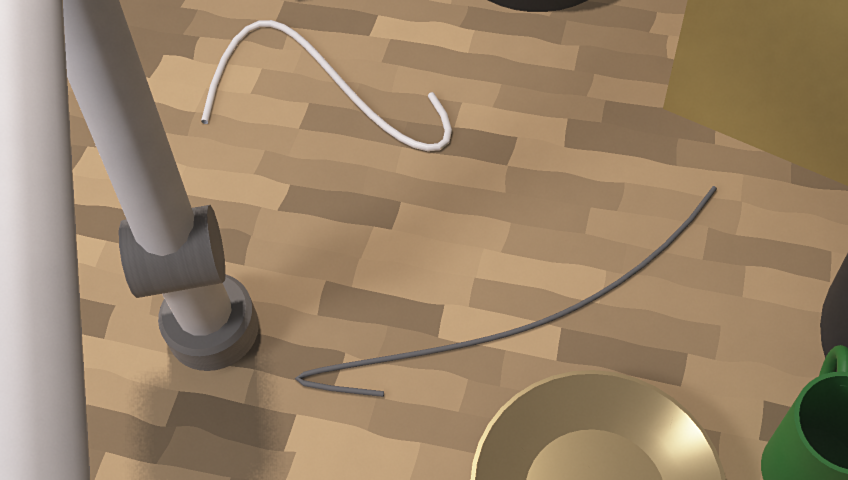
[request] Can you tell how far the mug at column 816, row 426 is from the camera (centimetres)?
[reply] The mug at column 816, row 426 sits about 75.8 centimeters away.
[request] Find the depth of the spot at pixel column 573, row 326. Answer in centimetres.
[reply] Roughly 81.8 centimeters from the viewpoint.
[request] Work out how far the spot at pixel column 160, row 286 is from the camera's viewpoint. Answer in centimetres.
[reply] Its depth is about 71.0 centimeters.
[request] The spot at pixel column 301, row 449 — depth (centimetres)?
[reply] Roughly 77.8 centimeters.
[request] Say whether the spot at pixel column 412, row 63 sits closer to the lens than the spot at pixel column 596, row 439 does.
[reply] No.
